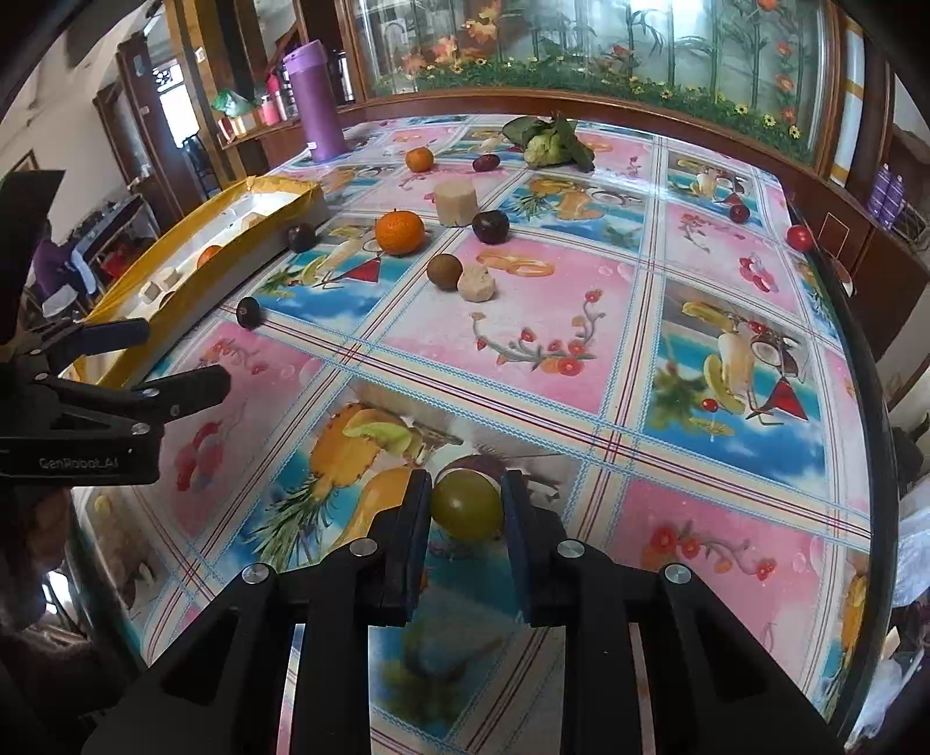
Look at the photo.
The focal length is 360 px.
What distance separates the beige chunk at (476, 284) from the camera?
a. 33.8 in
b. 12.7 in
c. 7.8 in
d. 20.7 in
c
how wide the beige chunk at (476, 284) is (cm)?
2.2 cm
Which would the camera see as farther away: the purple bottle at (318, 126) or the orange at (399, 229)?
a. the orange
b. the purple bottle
b
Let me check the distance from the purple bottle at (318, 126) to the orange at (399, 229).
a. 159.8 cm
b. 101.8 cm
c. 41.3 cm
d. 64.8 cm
c
